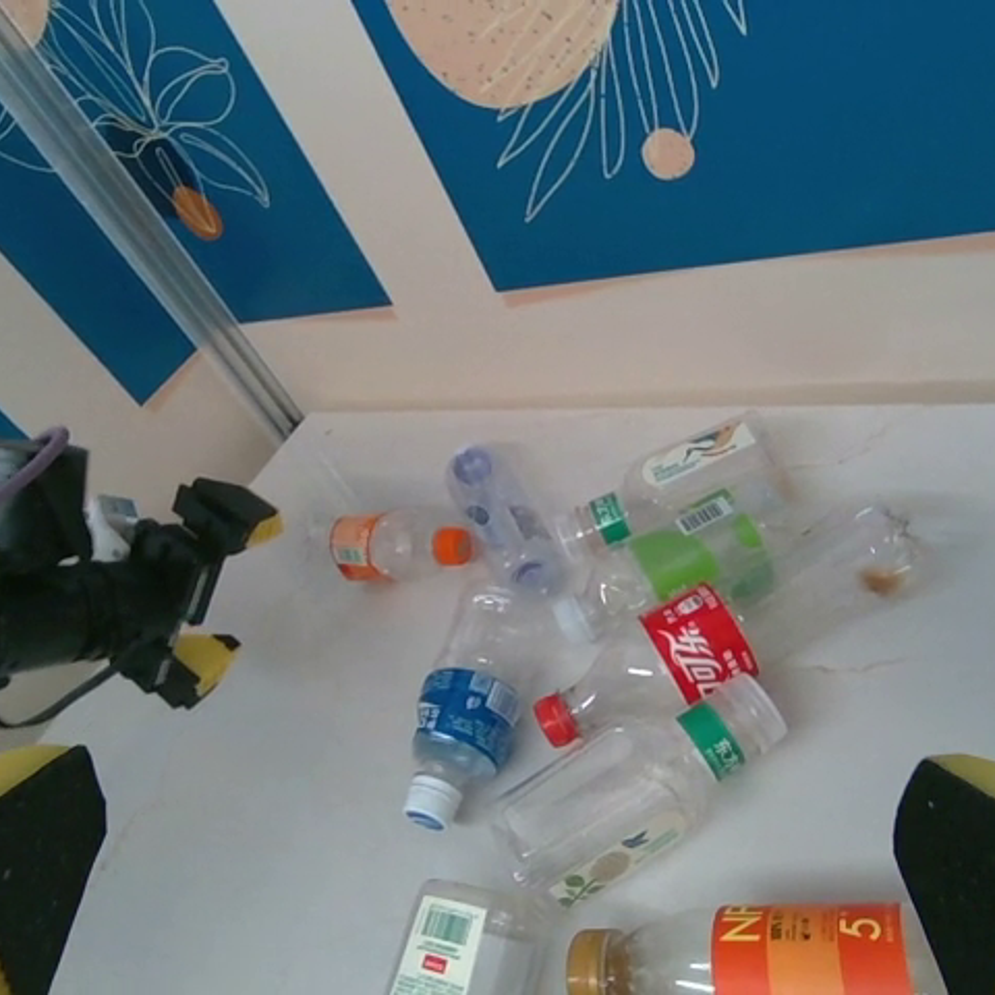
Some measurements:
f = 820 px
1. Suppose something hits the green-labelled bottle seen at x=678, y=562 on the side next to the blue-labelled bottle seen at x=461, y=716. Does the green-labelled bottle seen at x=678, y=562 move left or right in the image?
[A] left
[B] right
B
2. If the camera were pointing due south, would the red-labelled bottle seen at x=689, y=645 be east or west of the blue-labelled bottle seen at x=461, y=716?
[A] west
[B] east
A
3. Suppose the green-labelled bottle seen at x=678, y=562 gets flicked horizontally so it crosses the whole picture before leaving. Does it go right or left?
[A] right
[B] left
B
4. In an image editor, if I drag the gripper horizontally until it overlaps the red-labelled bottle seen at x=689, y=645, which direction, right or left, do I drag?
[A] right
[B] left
A
